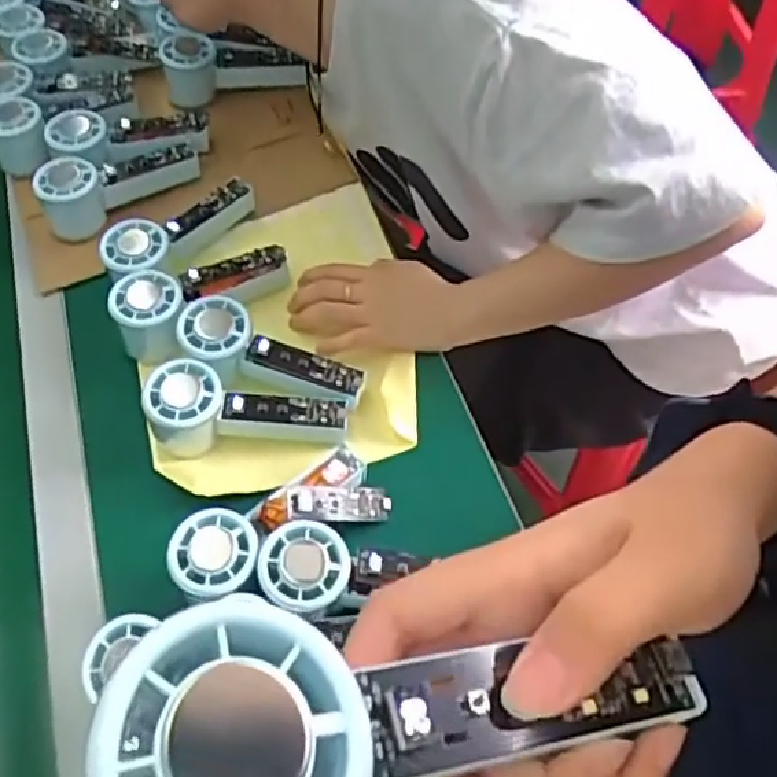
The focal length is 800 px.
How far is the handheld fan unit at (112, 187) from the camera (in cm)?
75.8
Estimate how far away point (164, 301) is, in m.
0.646
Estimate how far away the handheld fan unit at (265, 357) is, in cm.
63.0
